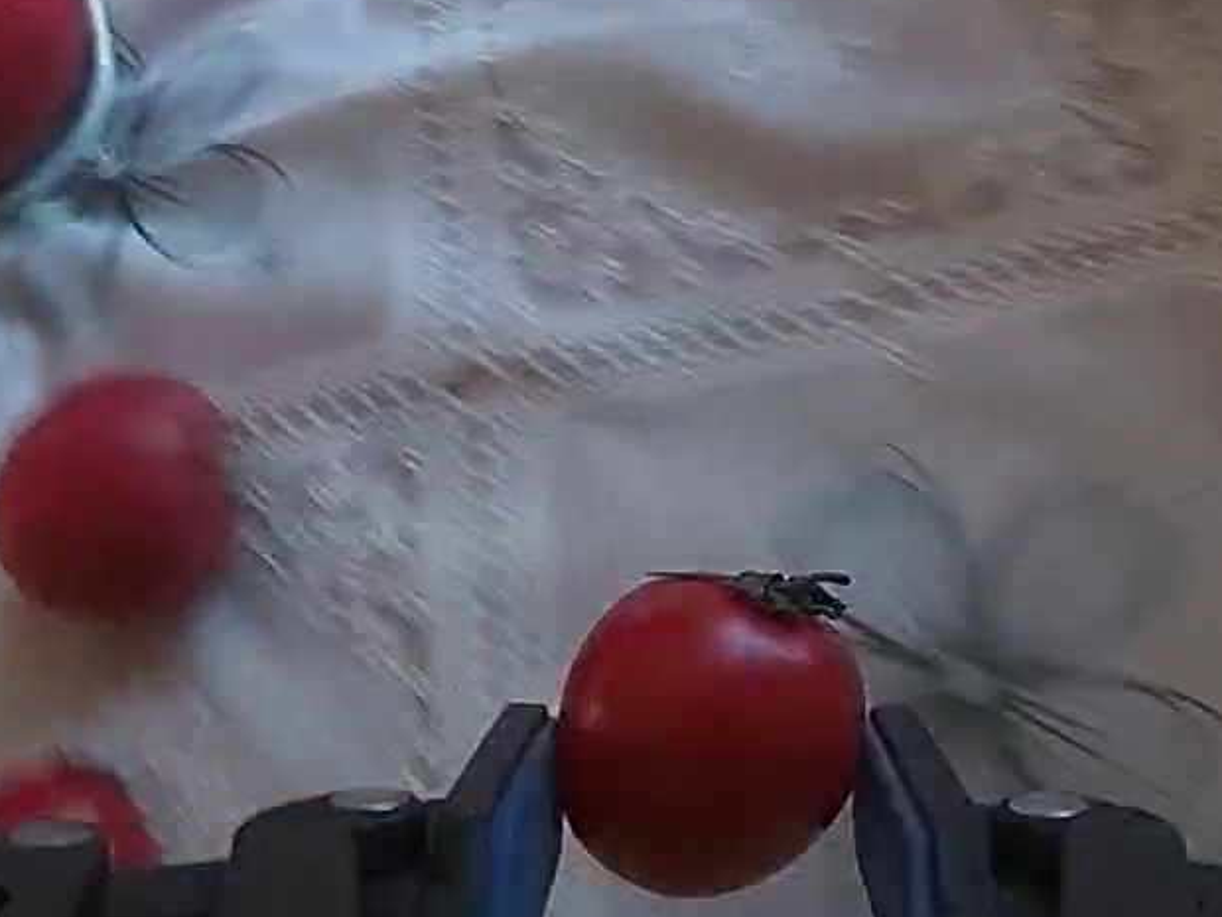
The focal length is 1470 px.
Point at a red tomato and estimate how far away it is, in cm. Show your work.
Position in the image: (708, 728)
Edge pixels: (710, 576), (710, 894)
Span in the image = 894 − 576 = 318 px
Physical span ≈ 3.0 cm
Distance = focal length × physical span ÷ span in the image = 1470 × 3.0 ÷ 318 = 13.9 cm
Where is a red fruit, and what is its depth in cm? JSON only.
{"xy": [117, 480], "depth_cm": 20.8}
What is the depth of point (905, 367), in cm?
23.2
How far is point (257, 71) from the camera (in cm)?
26.9
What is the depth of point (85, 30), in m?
0.262
